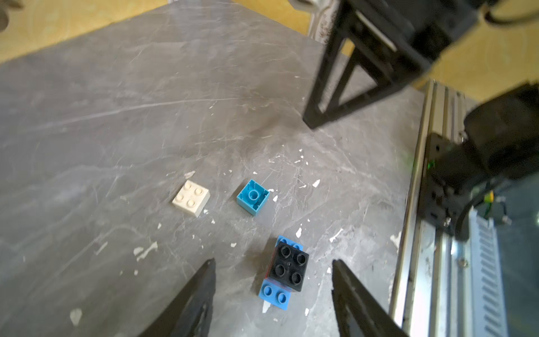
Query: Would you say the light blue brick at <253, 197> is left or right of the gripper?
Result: Left, as far as I can tell.
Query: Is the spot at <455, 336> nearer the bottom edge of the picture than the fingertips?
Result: Yes.
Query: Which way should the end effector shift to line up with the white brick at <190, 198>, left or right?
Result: The answer is left.
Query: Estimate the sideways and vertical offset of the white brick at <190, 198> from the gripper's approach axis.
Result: To center the white brick at <190, 198> on the tool axis, the gripper moves 99 mm to the left and 54 mm down.
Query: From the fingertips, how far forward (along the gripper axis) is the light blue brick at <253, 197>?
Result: 144 mm from the fingertips.
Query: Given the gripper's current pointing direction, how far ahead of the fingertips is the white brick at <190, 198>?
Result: Approximately 127 mm.
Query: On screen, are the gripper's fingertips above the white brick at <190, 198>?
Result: No.
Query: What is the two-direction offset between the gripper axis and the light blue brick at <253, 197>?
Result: You'd move 24 mm to the left and 64 mm down.
